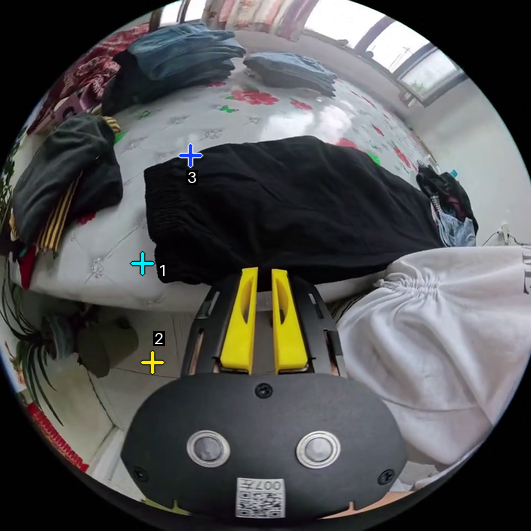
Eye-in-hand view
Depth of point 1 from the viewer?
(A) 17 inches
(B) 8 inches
B
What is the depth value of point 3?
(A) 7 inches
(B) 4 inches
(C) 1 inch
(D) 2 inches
A
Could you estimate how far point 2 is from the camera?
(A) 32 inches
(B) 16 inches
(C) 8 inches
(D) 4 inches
A
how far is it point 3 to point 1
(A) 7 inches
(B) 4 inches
A
